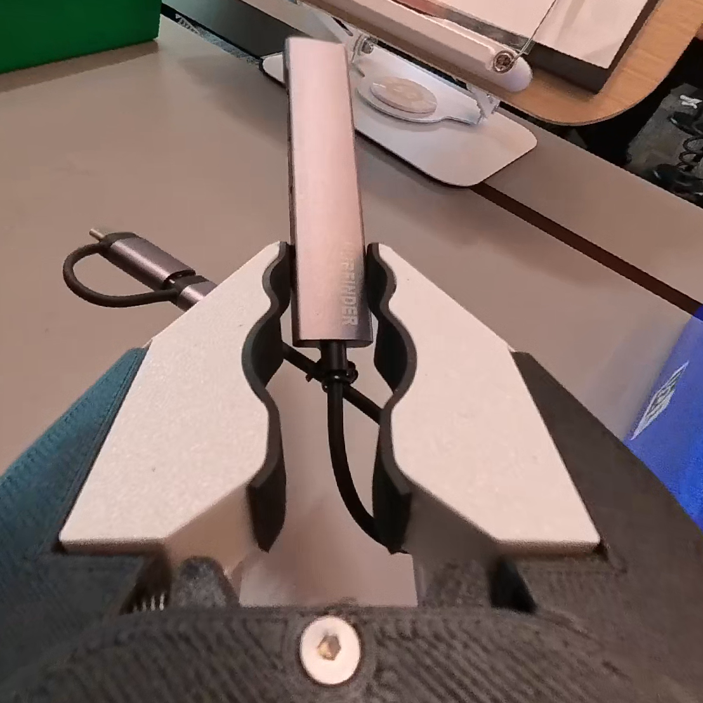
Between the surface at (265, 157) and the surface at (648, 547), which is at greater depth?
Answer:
The surface at (265, 157).
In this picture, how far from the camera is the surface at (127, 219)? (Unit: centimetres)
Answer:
26.8cm.
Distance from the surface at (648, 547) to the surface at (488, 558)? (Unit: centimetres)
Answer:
2.0cm.
